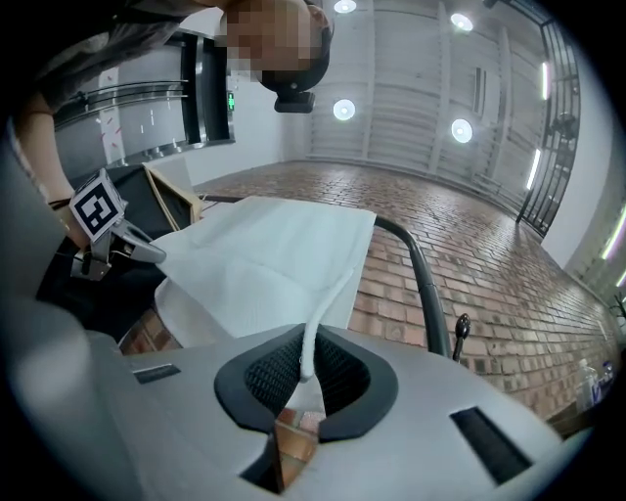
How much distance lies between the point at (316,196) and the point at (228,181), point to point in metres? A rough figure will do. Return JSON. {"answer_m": 1.4}
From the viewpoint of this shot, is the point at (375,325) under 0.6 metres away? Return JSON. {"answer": true}
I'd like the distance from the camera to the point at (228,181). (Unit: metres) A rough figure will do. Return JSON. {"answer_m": 1.7}
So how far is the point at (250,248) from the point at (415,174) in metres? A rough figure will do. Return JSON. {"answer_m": 4.5}
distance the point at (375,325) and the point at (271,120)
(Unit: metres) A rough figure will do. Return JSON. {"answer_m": 4.1}
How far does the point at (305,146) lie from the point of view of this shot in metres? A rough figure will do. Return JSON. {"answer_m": 3.9}
